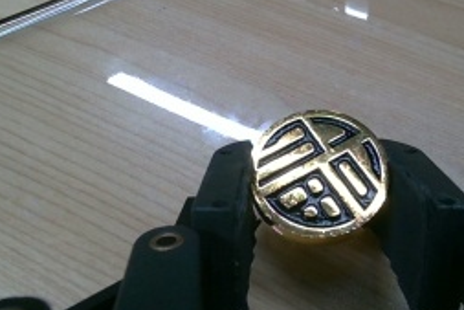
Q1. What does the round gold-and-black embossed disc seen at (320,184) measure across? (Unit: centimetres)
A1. Somewhere near 2.6 centimetres.

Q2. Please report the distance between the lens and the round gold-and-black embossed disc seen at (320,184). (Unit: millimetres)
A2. About 77 millimetres.

